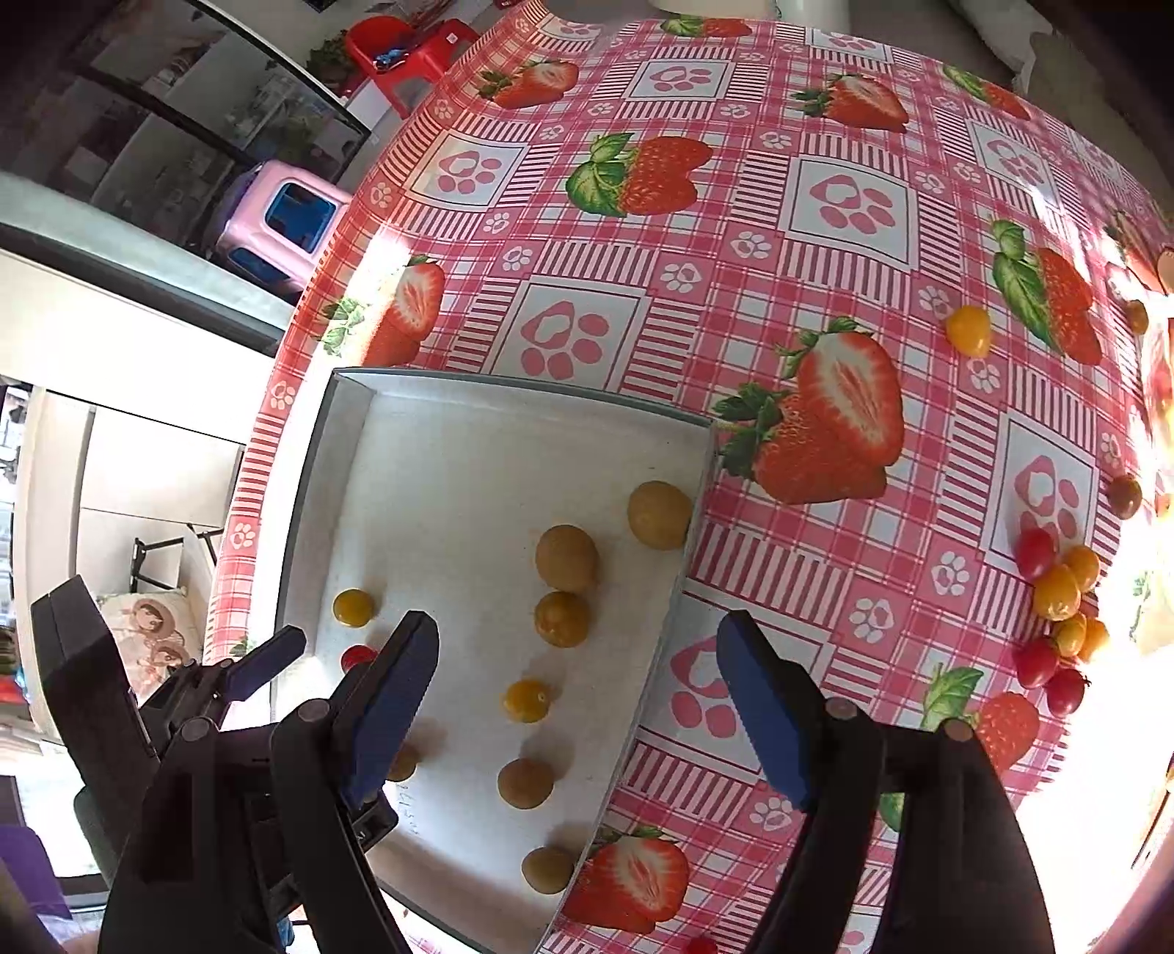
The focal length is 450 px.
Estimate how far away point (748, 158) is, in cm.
18.9
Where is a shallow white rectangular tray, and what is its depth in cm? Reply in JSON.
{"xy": [434, 481], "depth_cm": 22.4}
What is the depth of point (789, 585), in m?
0.162
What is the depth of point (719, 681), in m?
0.166
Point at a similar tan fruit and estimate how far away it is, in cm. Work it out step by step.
Position in the image: (658, 508)
Edges: (650, 547), (666, 482)
Apparent span = sqrt((666 - 650)^2 + (547 - 482)^2) = 67 px
Real span: about 2.5 cm
Depth = focal length * real span / apparent span = 450 * 2.5 / 67 = 16.8 cm
